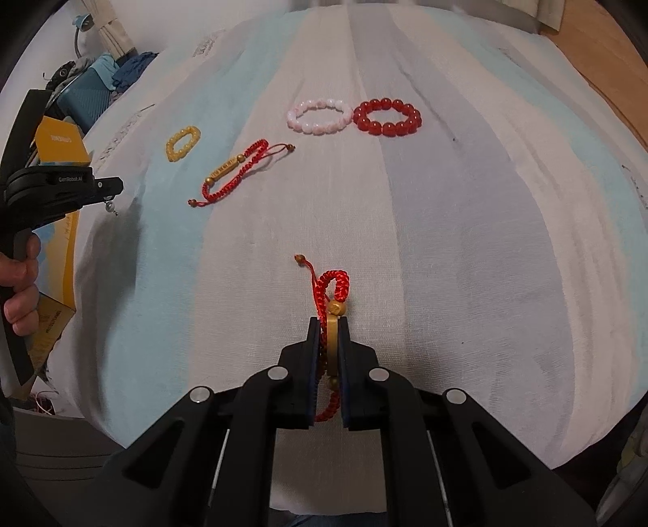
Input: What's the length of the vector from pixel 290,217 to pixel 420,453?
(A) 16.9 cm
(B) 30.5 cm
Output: A
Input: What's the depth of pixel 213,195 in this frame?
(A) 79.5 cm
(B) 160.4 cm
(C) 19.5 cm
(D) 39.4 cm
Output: C
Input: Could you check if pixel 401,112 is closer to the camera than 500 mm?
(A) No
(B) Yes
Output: B
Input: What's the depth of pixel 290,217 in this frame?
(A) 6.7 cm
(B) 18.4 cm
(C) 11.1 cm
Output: B
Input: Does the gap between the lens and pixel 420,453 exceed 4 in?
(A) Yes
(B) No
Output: B
